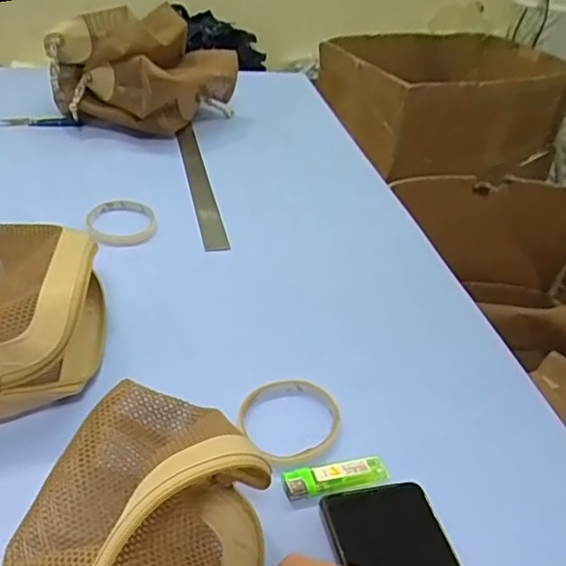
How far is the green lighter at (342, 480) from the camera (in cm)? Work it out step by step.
Edge pixels: (283, 486), (386, 468)
True span parallel to the image plane: about 7.8 cm
Span in the image = sqrt((386 - 283)^2 + (486 - 468)^2) = 105 px
Focal length: about 580 px
Distance = focal length * true span / span in the image = 580 * 7.8 / 105 = 43.1 cm
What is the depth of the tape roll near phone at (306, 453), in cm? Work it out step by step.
Edge pixels: (236, 422), (341, 422)
True span parallel to the image plane: about 8.6 cm
Span in the image = 341 - 236 = 105 px
Distance = focal length * true span / span in the image = 580 * 8.6 / 105 = 47.5 cm
